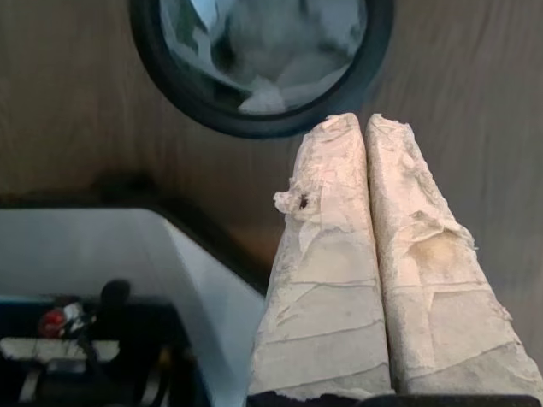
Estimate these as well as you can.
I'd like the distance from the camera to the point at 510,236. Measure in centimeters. Maybe 75 centimeters.
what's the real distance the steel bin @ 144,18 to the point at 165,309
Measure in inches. Approximately 12 inches.
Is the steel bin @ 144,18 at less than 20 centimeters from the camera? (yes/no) No.
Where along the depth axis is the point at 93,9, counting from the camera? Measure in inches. I'd estimate 32 inches.
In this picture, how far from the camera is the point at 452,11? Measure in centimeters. Close to 72 centimeters.
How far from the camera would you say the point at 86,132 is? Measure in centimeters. 83 centimeters.
